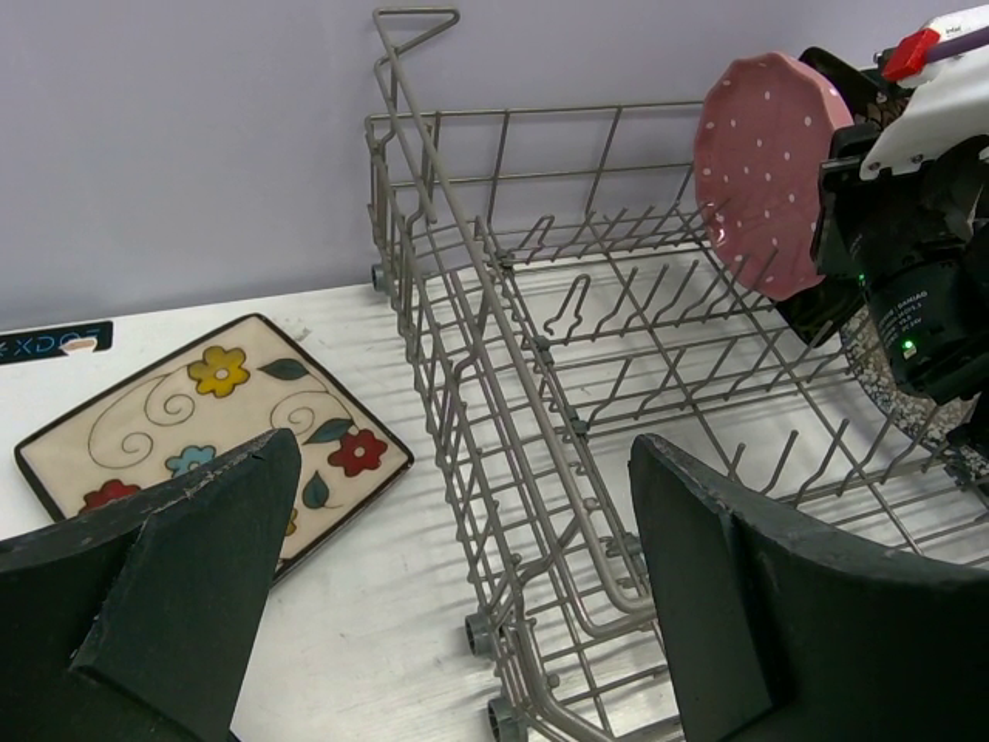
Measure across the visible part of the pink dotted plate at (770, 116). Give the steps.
True size: about 19.2 cm
Edge pixels: (743, 285), (788, 57)
Size in the image = sqrt((788 - 743)^2 + (285 - 57)^2) = 232 px
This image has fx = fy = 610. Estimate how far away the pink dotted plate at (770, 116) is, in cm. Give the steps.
Distance from the camera = focal length * true size / size in the image = 610 * 19.2 / 232 = 50.5 cm
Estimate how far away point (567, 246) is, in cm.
62.9
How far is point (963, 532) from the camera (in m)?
0.50
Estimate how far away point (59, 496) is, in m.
0.42
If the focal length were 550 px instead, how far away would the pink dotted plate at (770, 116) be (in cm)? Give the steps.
Distance from the camera = focal length * true size / size in the image = 550 * 19.2 / 232 = 45.5 cm
